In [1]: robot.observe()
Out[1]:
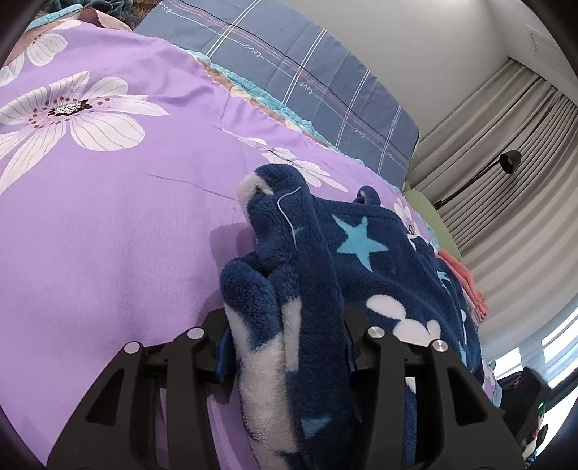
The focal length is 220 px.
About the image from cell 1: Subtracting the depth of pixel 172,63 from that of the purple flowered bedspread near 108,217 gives -8 inches.
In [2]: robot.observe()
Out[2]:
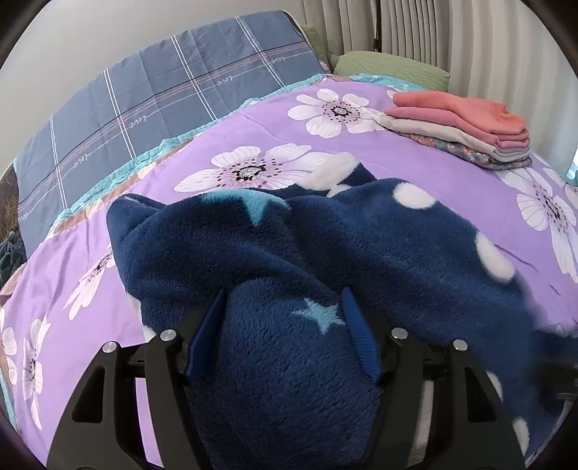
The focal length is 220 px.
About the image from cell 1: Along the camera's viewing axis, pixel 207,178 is 6 inches out.
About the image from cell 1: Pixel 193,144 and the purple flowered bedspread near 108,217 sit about 4 inches from each other.
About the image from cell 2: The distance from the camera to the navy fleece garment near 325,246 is 5 inches.
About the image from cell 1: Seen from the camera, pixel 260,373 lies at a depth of 3 inches.
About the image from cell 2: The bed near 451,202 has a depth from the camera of 7 inches.
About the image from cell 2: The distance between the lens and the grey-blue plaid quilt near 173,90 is 24 inches.
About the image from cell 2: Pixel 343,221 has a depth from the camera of 5 inches.
